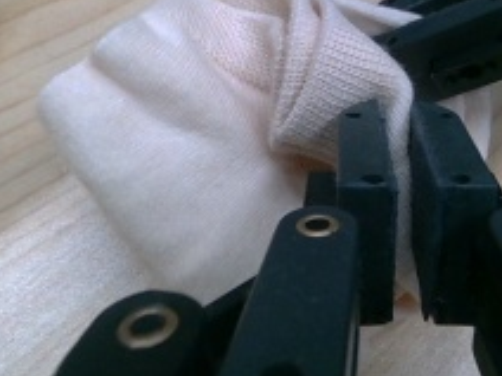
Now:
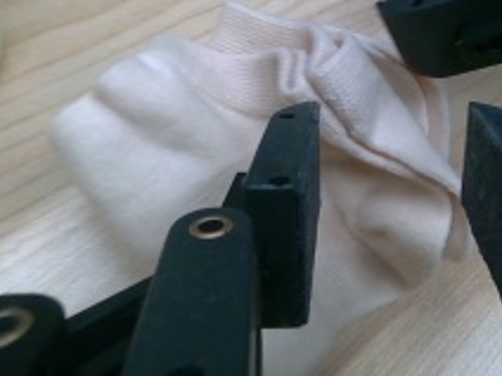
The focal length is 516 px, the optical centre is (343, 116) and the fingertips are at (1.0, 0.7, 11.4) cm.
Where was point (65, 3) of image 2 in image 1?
out of view
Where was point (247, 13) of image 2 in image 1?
out of view
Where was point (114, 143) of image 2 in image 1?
[115, 117]
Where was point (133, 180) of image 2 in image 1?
[137, 161]
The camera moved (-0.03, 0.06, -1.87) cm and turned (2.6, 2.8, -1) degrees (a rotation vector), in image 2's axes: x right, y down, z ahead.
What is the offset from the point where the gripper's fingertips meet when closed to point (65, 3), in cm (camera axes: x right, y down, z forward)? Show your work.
Same point in image 1: out of view, so can't triangulate
Depth ≈ 17.6 cm
Right of the camera = (x - centre x) · depth / focal length = (65 - 343) · 17.6 / 516 = -9.5 cm
Down from the camera = (y - centre y) · depth / focal length = (3 - 116) · 17.6 / 516 = -3.9 cm
Offset = (right, down, depth) - fingertips = (-9.5, -3.9, 17.6) - (1.0, 0.7, 11.4) = (-10.5, -4.6, 6.2) cm
Between the fingers? no
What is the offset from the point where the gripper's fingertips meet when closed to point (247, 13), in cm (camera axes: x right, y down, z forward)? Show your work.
Same point in image 1: out of view, so can't triangulate
Depth ≈ 13.9 cm
Right of the camera = (x - centre x) · depth / focal length = (247 - 343) · 13.9 / 516 = -2.6 cm
Down from the camera = (y - centre y) · depth / focal length = (13 - 116) · 13.9 / 516 = -2.8 cm
Offset = (right, down, depth) - fingertips = (-2.6, -2.8, 13.9) - (1.0, 0.7, 11.4) = (-3.6, -3.5, 2.5) cm
Between the fingers? no
